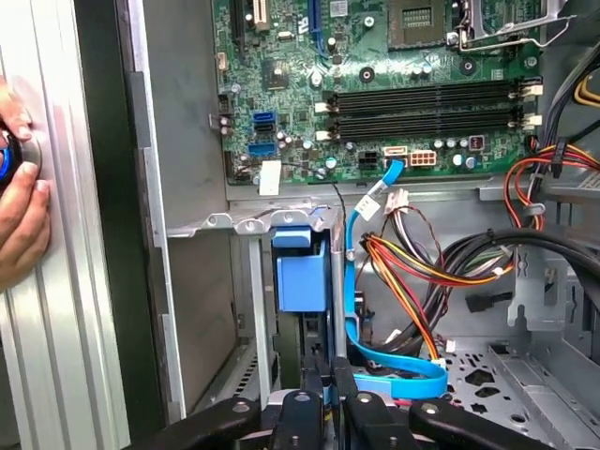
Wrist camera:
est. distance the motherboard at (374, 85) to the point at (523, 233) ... 153 millimeters
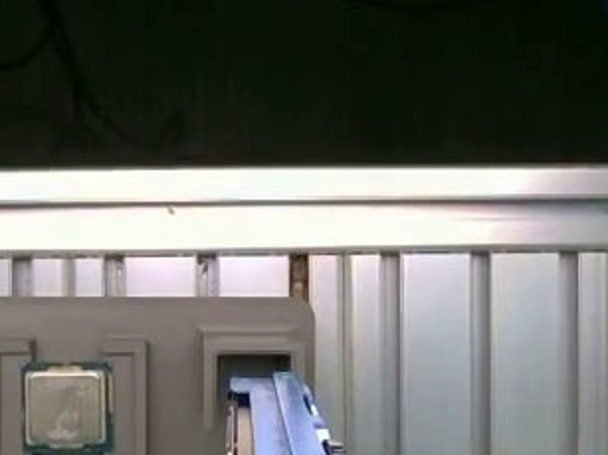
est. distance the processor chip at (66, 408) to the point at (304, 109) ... 917 millimeters
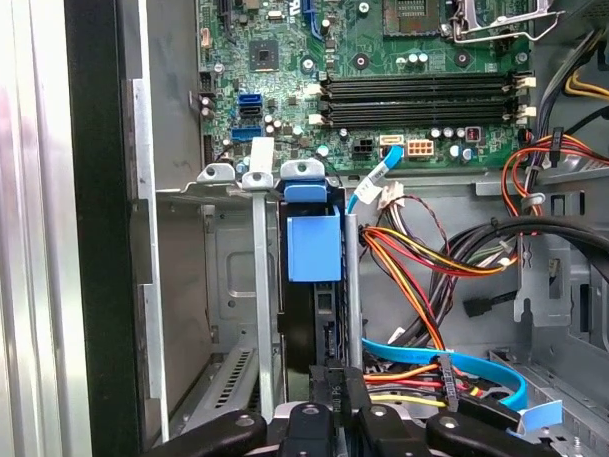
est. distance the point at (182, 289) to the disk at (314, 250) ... 127 millimeters
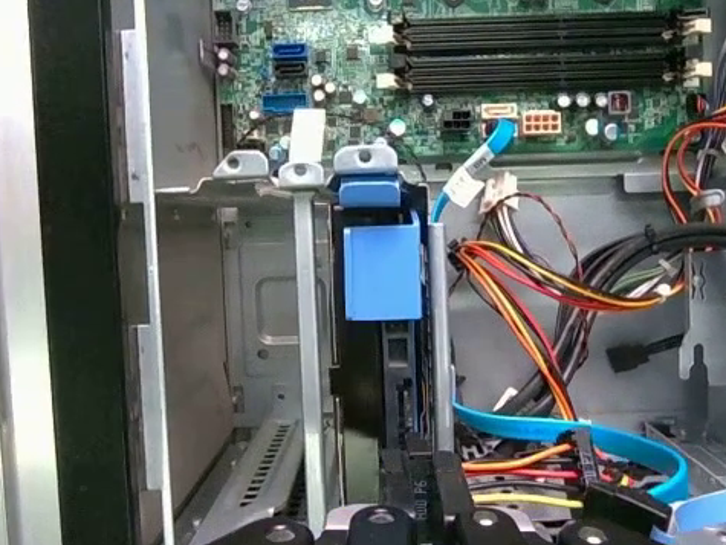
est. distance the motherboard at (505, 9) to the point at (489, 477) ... 230 millimeters
